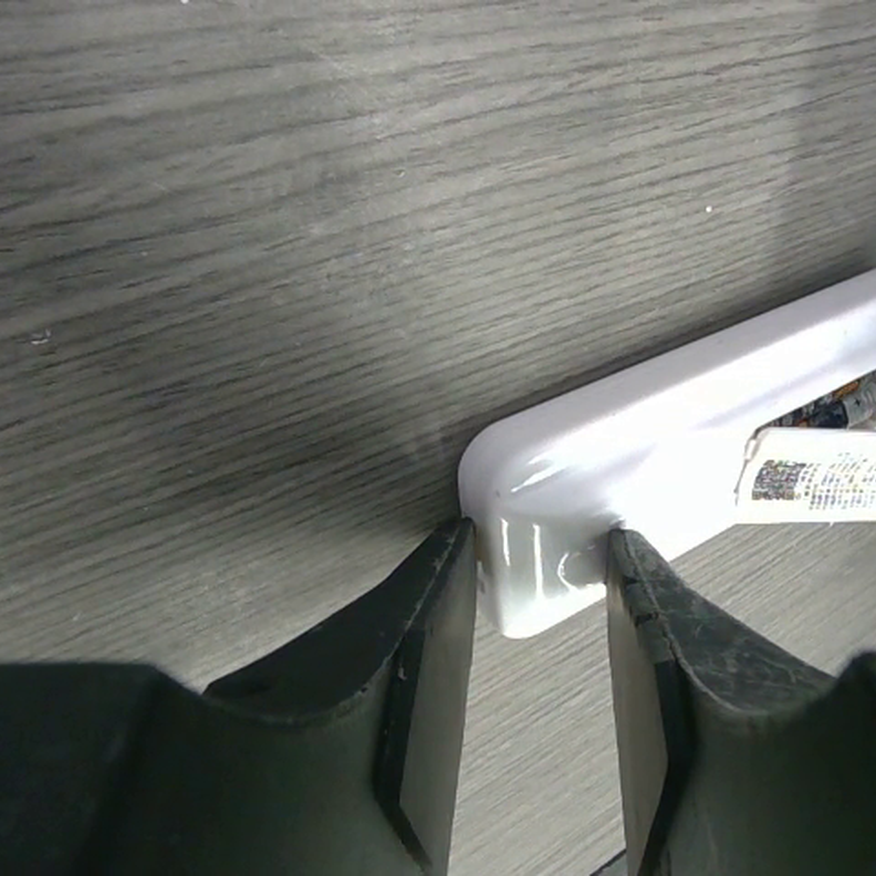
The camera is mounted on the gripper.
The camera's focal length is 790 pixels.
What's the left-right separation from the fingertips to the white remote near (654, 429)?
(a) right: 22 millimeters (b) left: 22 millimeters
(a) right: 22 millimeters
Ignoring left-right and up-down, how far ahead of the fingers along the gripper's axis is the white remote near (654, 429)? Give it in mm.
14 millimeters
